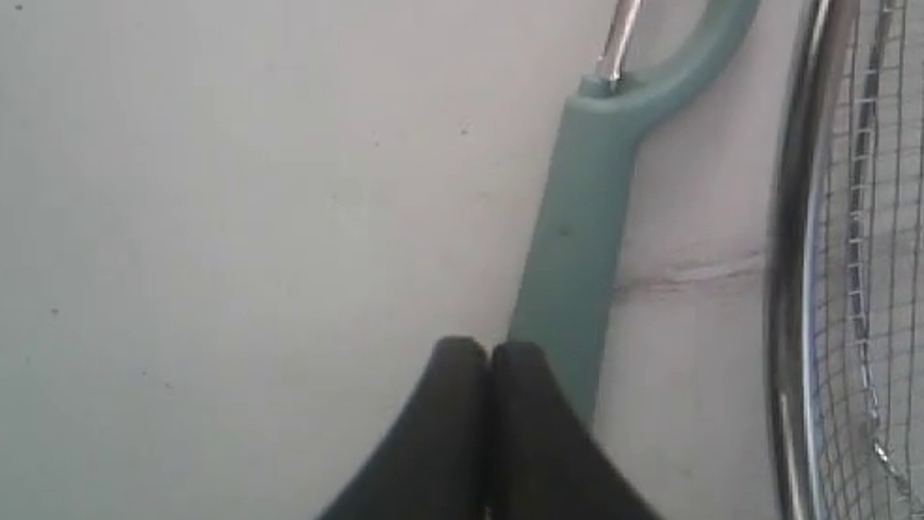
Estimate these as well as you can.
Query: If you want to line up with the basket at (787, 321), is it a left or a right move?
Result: right
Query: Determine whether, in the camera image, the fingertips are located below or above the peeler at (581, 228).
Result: below
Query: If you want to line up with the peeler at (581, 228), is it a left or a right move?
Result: right
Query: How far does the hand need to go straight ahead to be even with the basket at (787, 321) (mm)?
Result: 35
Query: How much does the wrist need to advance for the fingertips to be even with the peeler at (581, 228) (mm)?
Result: 76
